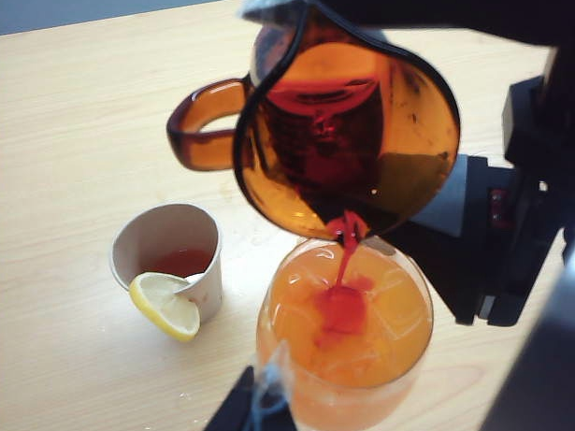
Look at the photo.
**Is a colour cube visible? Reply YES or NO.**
NO.

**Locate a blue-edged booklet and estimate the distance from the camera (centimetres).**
Not in this picture.

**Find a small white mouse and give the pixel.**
Not visible.

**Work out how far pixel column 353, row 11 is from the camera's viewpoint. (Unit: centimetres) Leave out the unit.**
9.9

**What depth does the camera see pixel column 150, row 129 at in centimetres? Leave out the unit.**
48.6

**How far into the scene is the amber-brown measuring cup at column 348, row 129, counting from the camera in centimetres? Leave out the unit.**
12.3

